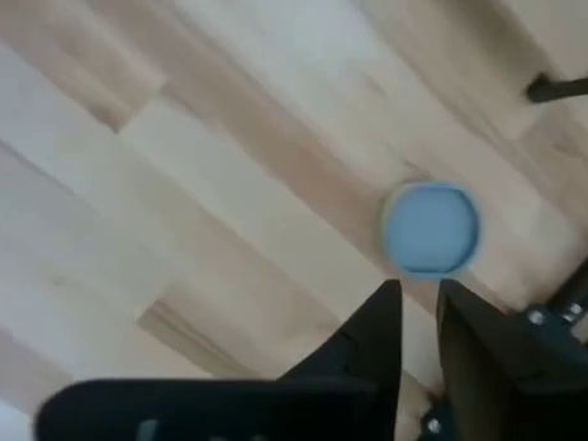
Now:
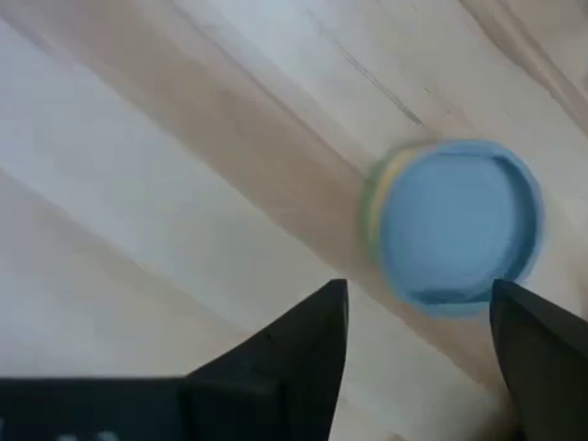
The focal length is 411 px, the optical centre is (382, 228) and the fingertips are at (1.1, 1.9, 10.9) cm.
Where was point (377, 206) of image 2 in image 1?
[386, 216]
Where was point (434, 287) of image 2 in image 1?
[415, 262]
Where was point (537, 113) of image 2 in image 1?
[487, 160]
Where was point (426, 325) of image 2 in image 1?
[410, 284]
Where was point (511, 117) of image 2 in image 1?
[469, 162]
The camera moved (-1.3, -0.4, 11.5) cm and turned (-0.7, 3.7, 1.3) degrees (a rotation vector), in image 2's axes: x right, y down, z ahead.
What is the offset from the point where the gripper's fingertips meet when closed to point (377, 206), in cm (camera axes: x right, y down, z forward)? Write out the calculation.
Match in image 1: (386, 216)
Lens distortion: small
With the camera's turn undone = (386, 216) rotated by (0.7, -3.7, -1.3) degrees = (359, 211)
Parallax in x = 359 − 377 = -18 px
Pixels from centre = 359 − 382 = -23 px
Depth = (focal length × move right − pixels from centre × move ahead) / parallax = (411 × (-1.3) − (-23) × 11.5) / (-18) = (-534.3 − (-264.5)) / (-18) = -269.8 / (-18) = 15.0 cm
Right of the camera = (x − centre x) × depth / focal length = (377 − 382) × 15.0 / 411 = -0.2 cm
Down from the camera = (y − centre y) × depth / focal length = (206 − 228) × 15.0 / 411 = -0.8 cm
Offset = (right, down, depth) − fingertips = (-0.2, -0.8, 15.0) − (1.1, 1.9, 10.9) = (-1.3, -2.7, 4.1) cm
Would the fingertips close on that exact spot? no
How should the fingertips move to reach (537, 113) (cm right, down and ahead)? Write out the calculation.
Match in image 1: (487, 160)
Lens distortion: small
With the camera's turn undone = (487, 160) rotated by (0.7, -3.7, -1.3) degrees = (458, 154)
Parallax in x = 458 − 537 = -79 px
Pixels from centre = 458 − 382 = 76 px
Depth = (focal length × move right − pixels from centre × move ahead) / parallax = (411 × (-1.3) − 76 × 11.5) / (-79) = (-534.3 − 874) / (-79) = -1408.3 / (-79) = 17.8 cm
Right of the camera = (x − centre x) × depth / focal length = (537 − 382) × 17.8 / 411 = 6.7 cm
Down from the camera = (y − centre y) × depth / focal length = (113 − 228) × 17.8 / 411 = -5.0 cm
Offset = (right, down, depth) − fingertips = (6.7, -5.0, 17.8) − (1.1, 1.9, 10.9) = (5.6, -6.9, 6.9) cm
Would the fingertips close on that exact spot? no
